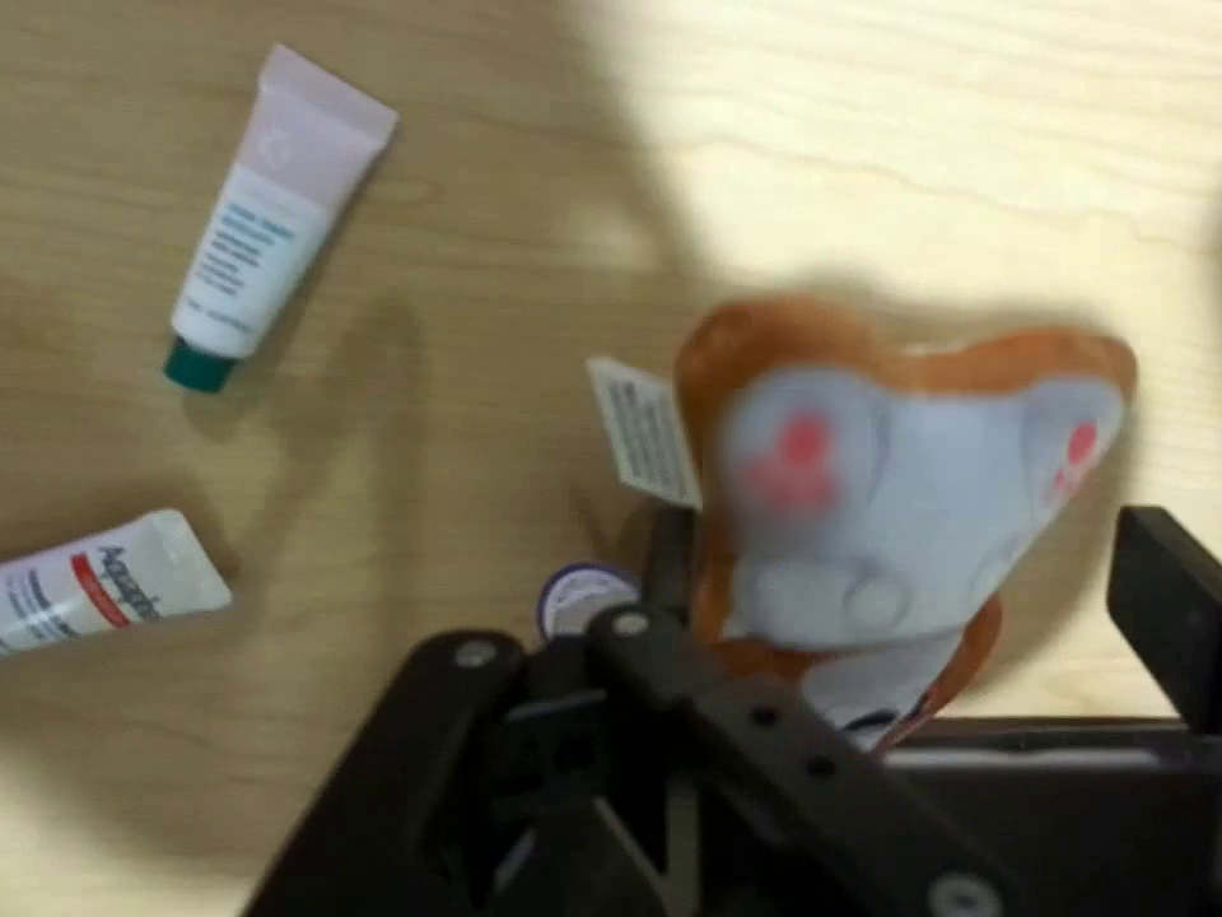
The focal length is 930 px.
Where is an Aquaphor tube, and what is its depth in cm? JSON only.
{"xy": [73, 591], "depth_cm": 20.3}
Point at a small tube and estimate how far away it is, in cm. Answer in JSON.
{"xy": [264, 229], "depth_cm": 18.6}
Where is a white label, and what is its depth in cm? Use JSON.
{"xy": [644, 428], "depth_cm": 22.6}
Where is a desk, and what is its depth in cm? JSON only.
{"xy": [886, 153], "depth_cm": 21.8}
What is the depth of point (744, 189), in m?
0.214
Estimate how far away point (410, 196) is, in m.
0.198
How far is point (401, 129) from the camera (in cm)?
19.2
